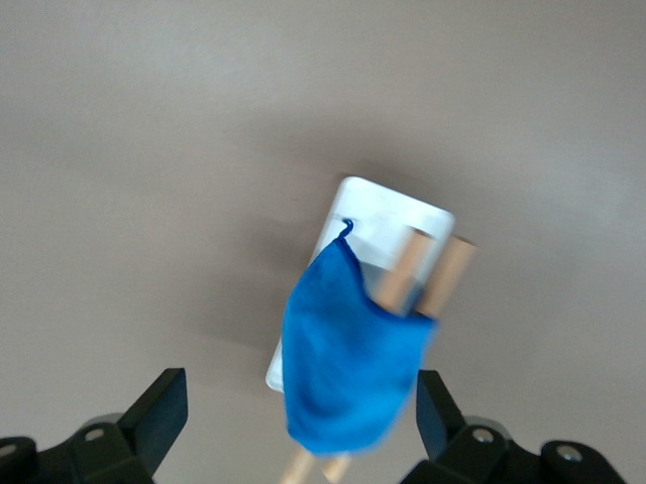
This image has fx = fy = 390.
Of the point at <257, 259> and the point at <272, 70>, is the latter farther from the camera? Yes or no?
no

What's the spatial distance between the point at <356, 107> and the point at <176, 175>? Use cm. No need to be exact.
approx. 17 centimetres

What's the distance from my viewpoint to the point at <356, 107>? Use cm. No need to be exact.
approx. 34 centimetres

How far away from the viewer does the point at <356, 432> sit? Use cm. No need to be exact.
approx. 28 centimetres

